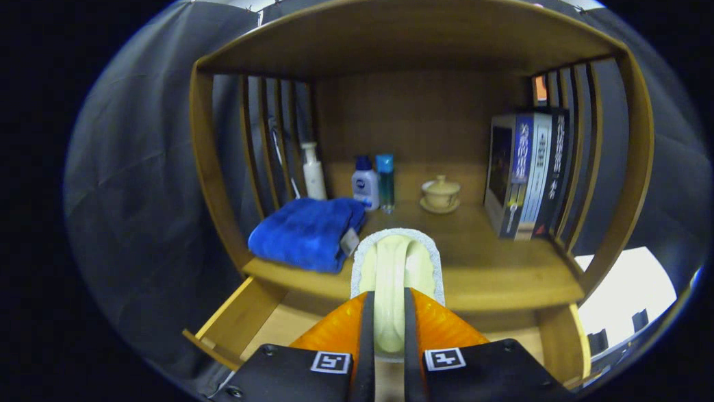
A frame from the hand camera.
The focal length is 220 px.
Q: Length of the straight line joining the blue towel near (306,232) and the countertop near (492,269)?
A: approx 29.1 cm
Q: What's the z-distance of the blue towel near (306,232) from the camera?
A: Somewhere near 34.1 cm.
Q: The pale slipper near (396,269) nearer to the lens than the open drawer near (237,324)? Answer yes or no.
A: yes
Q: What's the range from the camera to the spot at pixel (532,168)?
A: Its depth is about 26.9 cm.
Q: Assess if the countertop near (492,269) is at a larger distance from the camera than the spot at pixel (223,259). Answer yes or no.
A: no
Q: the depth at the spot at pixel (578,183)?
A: Around 21.0 cm.
